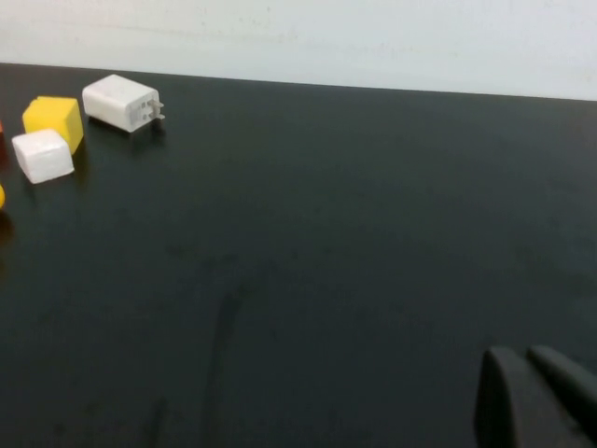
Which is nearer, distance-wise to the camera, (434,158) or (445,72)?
(434,158)

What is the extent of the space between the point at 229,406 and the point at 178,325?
0.066m

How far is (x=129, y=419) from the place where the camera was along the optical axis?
0.985 feet

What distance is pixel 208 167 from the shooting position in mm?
488

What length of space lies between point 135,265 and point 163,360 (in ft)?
0.279

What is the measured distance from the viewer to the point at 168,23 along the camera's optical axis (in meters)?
0.600

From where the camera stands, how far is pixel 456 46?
0.624 metres

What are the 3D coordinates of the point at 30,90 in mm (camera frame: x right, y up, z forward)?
(-263, 144, 564)

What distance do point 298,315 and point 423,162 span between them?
0.764 feet

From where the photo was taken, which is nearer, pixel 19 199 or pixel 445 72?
pixel 19 199

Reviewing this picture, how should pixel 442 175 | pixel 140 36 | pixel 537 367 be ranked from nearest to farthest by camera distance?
pixel 537 367, pixel 442 175, pixel 140 36

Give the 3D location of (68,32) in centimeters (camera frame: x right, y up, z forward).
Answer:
(-24.1, 21.6, 60.4)

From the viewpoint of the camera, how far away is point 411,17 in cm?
60.2

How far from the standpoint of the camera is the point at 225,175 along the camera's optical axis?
0.481 meters

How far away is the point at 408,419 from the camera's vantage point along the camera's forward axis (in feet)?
1.037

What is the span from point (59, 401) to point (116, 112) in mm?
288

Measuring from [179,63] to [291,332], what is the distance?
0.390m

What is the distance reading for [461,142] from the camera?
565 mm

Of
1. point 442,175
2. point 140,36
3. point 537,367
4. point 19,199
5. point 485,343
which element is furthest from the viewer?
point 140,36

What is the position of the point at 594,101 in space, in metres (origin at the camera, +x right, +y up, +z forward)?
(0.350, 0.158, 0.670)

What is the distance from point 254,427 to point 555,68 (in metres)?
0.548

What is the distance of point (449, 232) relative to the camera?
449mm

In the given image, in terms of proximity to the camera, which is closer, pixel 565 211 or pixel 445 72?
pixel 565 211
